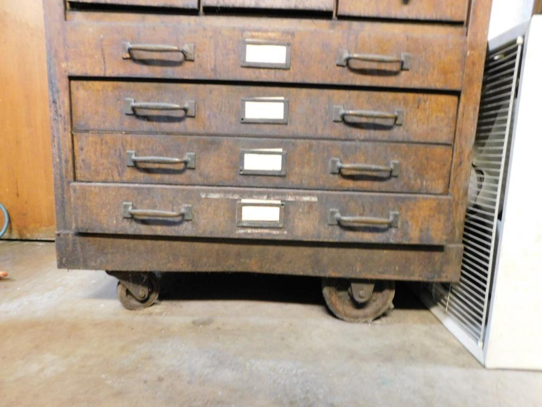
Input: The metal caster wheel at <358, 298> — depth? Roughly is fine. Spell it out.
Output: seventy-two centimetres
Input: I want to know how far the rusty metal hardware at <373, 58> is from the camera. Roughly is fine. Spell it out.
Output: sixty-two centimetres
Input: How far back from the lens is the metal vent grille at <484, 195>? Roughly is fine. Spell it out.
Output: sixty-eight centimetres
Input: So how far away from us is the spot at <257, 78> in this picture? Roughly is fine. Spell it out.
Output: sixty-three centimetres
